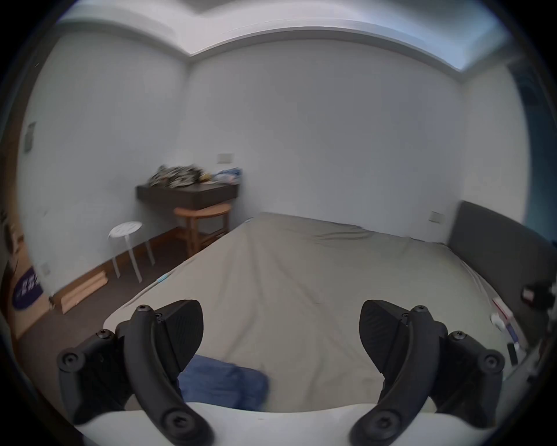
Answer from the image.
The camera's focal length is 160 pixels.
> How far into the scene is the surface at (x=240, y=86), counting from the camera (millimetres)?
Around 1281 millimetres
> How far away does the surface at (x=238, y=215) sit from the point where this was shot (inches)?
Around 67.4 inches
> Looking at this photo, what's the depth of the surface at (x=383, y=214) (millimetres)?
Around 1294 millimetres
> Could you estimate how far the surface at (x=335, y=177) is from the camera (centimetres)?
Around 133.4 centimetres
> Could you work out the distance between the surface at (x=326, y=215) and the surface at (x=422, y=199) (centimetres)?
Around 96.1 centimetres
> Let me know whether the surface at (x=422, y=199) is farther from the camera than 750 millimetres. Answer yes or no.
Yes
